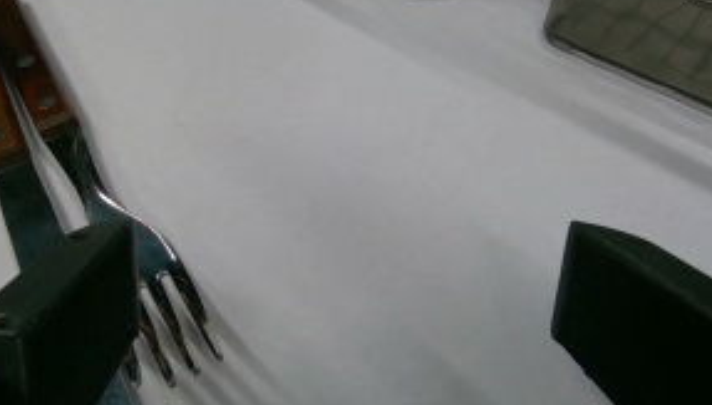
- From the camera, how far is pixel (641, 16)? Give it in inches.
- 6.8 inches
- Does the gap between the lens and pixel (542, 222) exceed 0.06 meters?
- yep
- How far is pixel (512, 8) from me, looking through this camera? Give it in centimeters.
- 21.1 centimeters
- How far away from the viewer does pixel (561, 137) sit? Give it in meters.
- 0.170 meters
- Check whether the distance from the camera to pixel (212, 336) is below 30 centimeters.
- yep
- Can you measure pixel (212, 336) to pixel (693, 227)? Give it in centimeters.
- 12.7 centimeters
